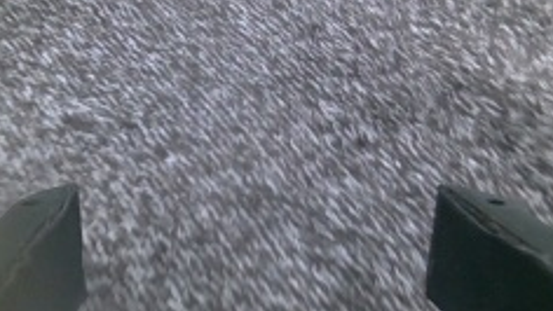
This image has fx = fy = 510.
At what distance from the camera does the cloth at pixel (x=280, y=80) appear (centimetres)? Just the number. 17.7
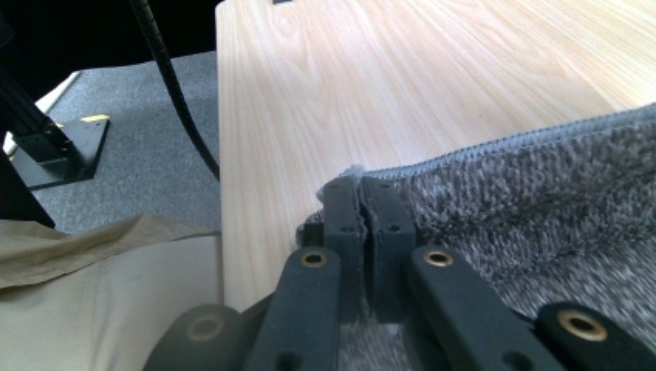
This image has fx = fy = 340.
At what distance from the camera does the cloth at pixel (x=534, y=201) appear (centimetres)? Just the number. 14.2
